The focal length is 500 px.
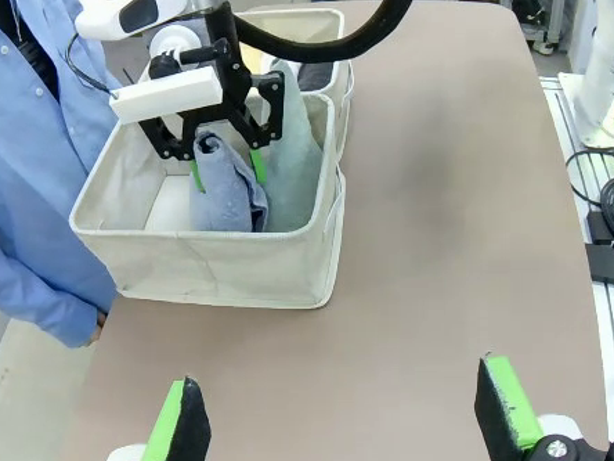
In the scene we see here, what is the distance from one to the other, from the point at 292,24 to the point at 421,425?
609 mm

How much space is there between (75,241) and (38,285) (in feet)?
0.321

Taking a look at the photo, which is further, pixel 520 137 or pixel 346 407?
pixel 520 137

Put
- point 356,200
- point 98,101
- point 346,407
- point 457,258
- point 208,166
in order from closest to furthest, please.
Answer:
point 208,166, point 346,407, point 457,258, point 356,200, point 98,101

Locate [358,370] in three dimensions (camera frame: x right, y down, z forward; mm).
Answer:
(56, 149, 519)

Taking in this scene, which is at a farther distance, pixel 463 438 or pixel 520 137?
pixel 520 137

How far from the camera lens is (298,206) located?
0.553 meters

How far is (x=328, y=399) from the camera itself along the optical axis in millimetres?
504

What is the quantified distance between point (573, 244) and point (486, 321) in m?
0.169

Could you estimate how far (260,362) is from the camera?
538 mm

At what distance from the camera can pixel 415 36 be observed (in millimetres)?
896

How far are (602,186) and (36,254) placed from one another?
966mm

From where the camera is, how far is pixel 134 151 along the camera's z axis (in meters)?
0.647

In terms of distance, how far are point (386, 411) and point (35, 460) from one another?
1.349m

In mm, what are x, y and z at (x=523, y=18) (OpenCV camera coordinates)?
(1102, -1070, 2225)

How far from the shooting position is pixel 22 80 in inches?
22.54

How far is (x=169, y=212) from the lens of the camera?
2.234ft

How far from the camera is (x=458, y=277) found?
0.574 metres

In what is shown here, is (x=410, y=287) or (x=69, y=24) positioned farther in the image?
(x=69, y=24)

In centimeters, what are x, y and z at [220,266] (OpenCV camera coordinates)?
(-9.0, 3.8, 51.9)

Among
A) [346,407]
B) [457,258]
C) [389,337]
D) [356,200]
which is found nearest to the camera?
[346,407]

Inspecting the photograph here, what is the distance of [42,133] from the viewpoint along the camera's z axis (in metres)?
0.617

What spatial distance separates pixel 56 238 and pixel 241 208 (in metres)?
0.353
